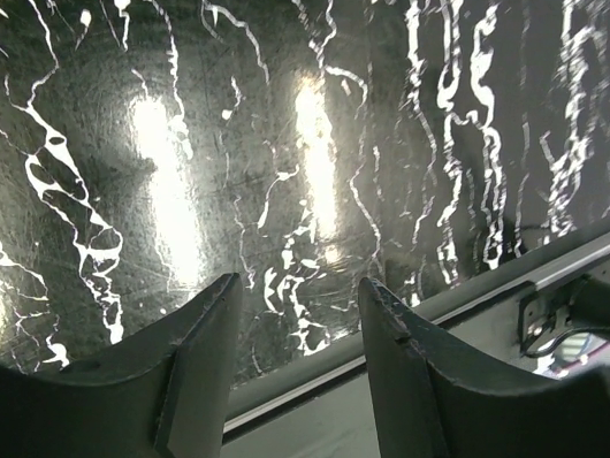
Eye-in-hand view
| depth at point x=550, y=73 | 42 cm |
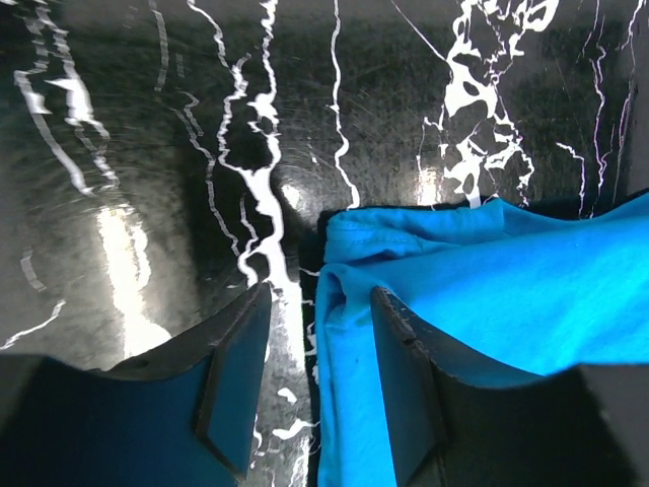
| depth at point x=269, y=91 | 15 cm |
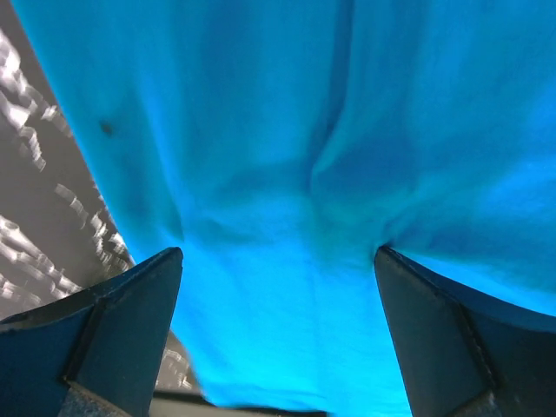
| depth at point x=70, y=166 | 14 cm |
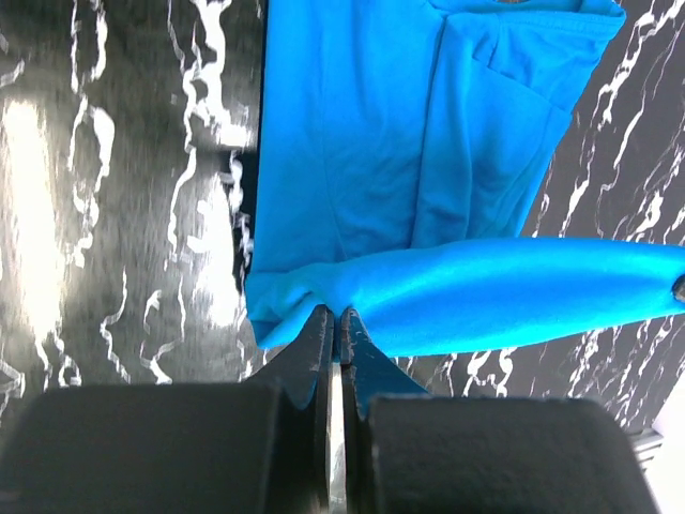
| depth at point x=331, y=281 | 16 cm |
